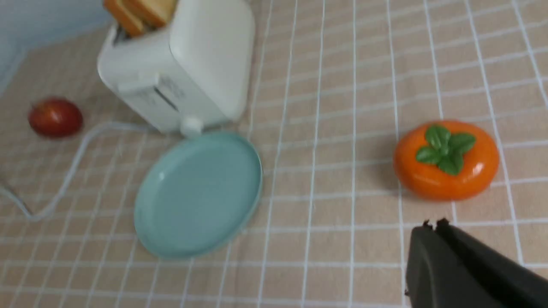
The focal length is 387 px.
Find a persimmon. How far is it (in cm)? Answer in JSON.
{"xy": [445, 160], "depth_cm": 34.4}
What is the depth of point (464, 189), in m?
0.335
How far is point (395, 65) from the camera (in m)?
0.491
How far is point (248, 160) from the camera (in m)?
0.497
